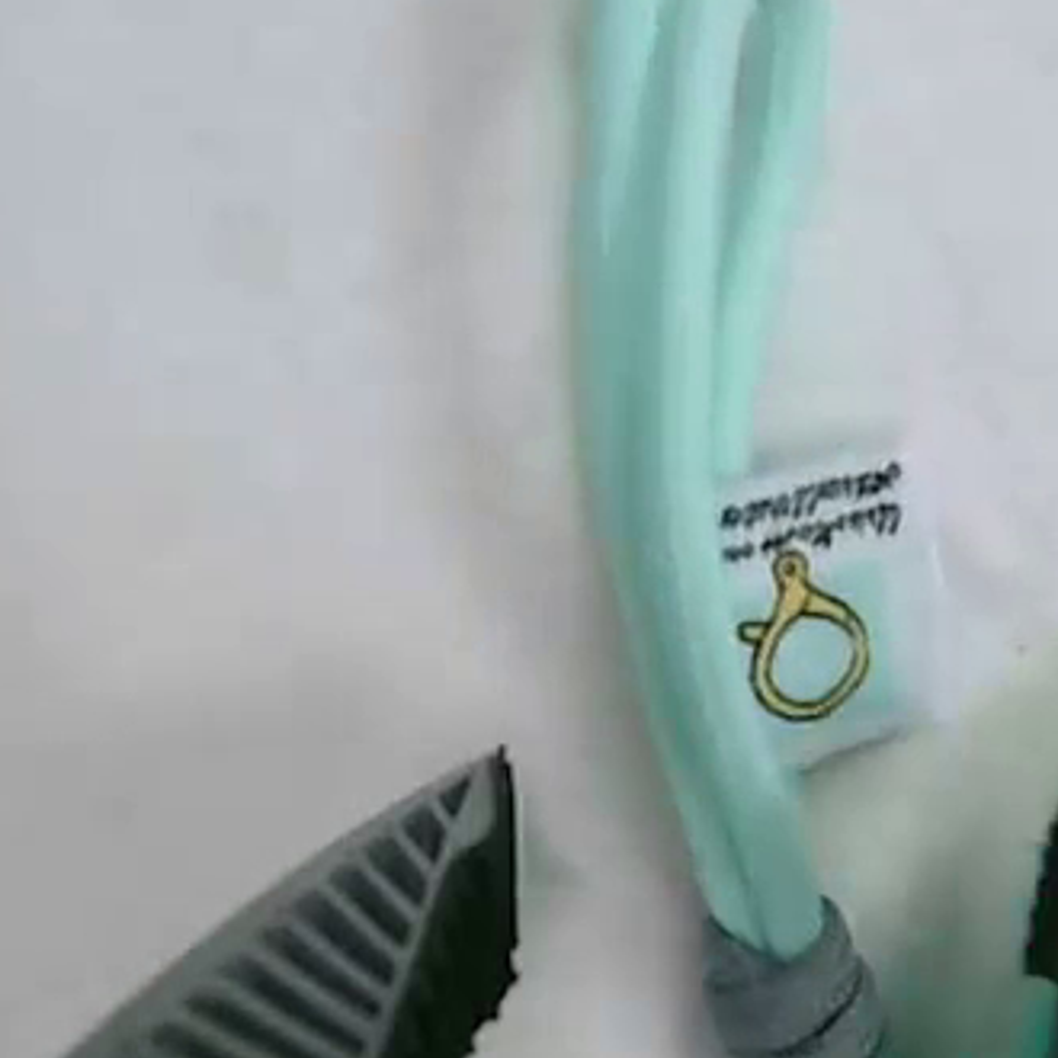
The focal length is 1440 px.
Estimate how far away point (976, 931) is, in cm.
15.5
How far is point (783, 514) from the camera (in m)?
0.144
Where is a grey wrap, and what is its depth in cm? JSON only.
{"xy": [803, 1021], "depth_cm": 14.3}
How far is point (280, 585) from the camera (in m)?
0.152
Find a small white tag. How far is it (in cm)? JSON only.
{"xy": [831, 562], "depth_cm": 14.6}
